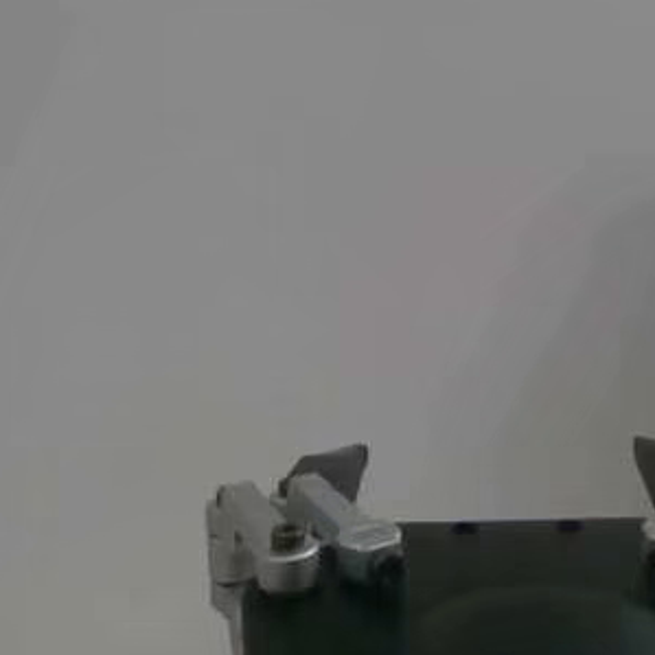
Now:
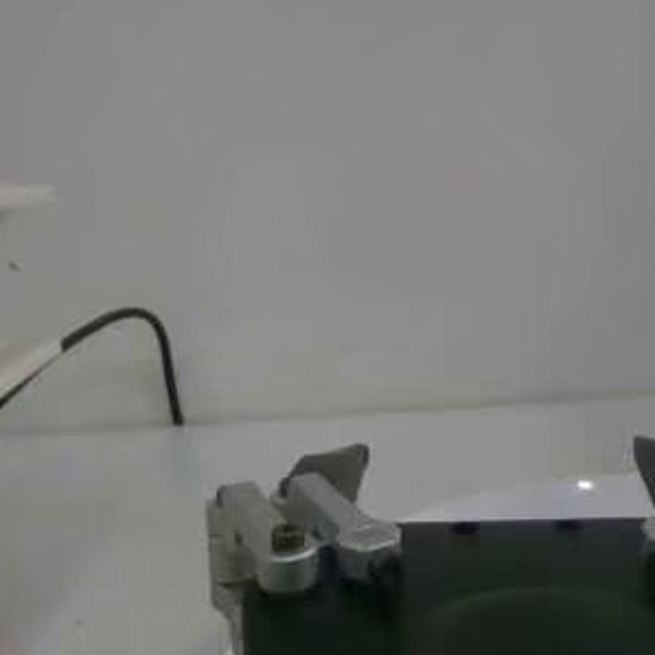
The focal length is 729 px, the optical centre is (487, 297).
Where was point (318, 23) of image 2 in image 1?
[148, 231]
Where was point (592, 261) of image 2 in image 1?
[422, 500]
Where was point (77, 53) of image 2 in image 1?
out of view
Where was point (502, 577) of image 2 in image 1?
on the gripper
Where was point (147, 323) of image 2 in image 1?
out of view
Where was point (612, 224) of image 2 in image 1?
[445, 461]
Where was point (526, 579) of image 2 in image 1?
on the gripper
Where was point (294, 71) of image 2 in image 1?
[112, 277]
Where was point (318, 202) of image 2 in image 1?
[117, 421]
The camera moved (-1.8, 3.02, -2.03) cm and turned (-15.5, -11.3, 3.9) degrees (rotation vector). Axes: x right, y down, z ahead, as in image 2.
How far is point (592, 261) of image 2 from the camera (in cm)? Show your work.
Match in image 1: (422, 500)
Lens distortion: small
Corrected for the turn = (422, 500) rotated by (15.5, 11.3, -3.9) degrees = (574, 297)
Shift in y = 297 - 261 = 36 px
Pixels from centre = 297 - 297 = 0 px
Depth = (focal length * move down - pixels from centre * move ahead) / shift = (729 * 3.02 - 0 * (-2.03)) / 36 = (2201.58 - 0) / 36 = 2201.58 / 36 = 61.2 cm
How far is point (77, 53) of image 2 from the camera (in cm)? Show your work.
Match in image 1: out of view, so can't triangulate
Estimated depth ≈ 49.9 cm
